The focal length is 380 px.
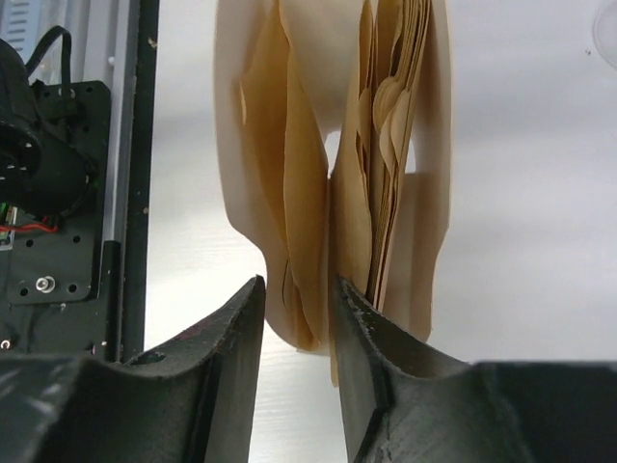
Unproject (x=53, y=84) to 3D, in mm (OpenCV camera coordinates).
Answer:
(-242, -143, 354)

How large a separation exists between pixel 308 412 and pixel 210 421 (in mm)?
230

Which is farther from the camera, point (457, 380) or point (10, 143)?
point (10, 143)

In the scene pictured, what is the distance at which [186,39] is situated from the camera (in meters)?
0.358

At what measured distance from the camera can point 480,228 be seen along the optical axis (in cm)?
29.5

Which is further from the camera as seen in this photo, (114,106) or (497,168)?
(114,106)

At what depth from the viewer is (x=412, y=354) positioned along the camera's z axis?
0.254ft

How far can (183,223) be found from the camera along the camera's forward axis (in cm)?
31.3

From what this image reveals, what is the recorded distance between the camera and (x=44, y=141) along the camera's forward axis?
10.42 inches

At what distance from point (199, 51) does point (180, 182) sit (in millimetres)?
132

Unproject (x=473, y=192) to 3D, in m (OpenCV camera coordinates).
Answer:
(0.133, -0.034, 0.302)

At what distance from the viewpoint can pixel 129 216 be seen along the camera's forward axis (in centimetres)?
32.3

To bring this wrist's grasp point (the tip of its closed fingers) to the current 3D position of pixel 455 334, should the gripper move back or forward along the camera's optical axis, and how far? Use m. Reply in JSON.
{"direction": "forward", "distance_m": 0.128}

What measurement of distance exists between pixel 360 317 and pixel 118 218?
0.284 meters

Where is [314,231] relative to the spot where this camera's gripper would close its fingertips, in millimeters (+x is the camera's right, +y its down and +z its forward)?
(6, -22, 3)

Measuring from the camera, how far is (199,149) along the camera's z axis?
32.8cm

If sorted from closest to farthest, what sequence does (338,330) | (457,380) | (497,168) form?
(457,380), (338,330), (497,168)

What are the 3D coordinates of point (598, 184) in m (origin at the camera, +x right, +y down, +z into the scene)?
(0.231, -0.040, 0.297)

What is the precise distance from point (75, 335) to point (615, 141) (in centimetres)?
46.0

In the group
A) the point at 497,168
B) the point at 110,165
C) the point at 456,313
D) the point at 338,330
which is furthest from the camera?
the point at 110,165

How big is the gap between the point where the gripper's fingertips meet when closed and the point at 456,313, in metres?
0.178

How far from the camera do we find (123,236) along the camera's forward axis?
12.55 inches

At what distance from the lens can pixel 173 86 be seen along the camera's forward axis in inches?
13.65

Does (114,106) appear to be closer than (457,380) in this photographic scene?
No

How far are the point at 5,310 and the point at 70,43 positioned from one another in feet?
0.770

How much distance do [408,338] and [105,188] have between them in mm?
315

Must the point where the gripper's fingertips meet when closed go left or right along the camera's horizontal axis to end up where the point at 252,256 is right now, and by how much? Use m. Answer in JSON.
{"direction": "left", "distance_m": 0.041}
